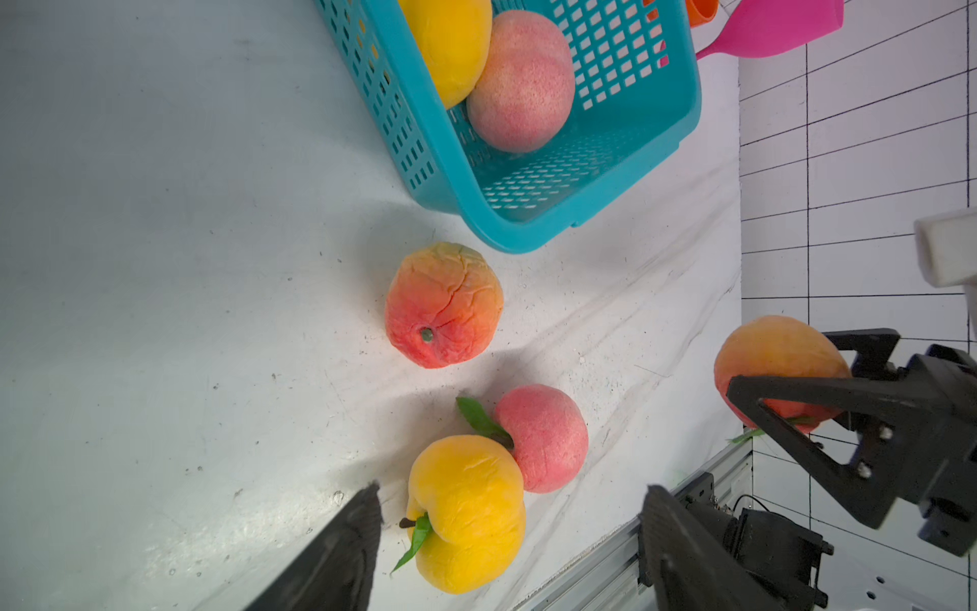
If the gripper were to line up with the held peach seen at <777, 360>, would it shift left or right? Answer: right
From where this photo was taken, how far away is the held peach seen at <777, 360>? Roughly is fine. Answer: approx. 20 centimeters
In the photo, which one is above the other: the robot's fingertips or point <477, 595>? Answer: the robot's fingertips
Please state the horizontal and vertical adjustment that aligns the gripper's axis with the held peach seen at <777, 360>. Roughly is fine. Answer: right by 16 centimeters; down by 3 centimeters
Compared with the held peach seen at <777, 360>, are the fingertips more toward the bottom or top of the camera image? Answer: bottom
